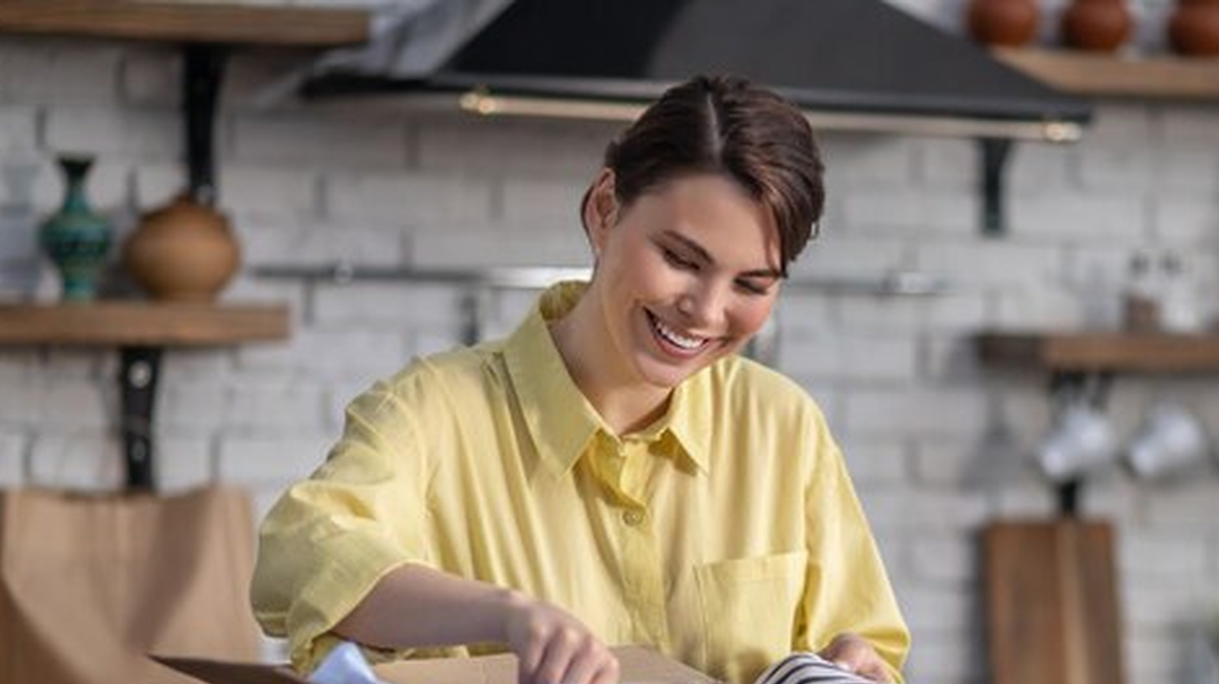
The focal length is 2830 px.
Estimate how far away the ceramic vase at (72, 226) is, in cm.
395.3
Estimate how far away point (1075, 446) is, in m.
4.51
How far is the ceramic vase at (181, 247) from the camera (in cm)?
397.7
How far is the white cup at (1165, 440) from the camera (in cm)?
460.5
